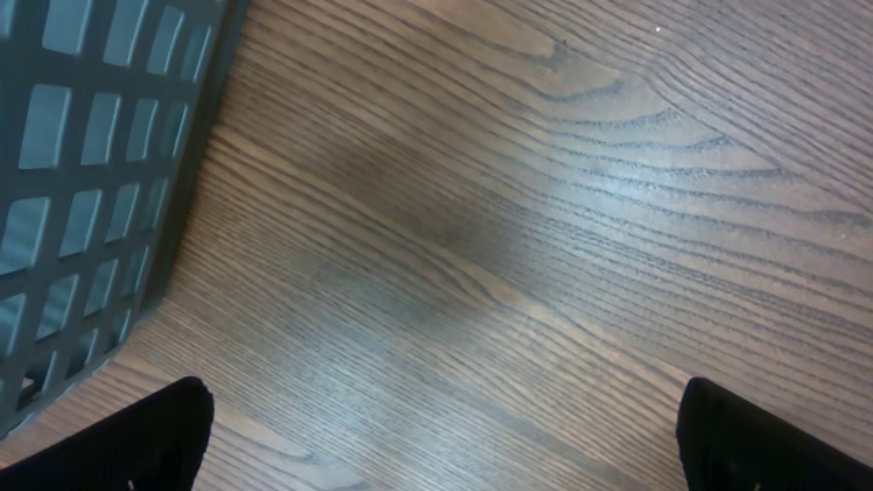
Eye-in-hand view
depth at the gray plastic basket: 6.1 inches
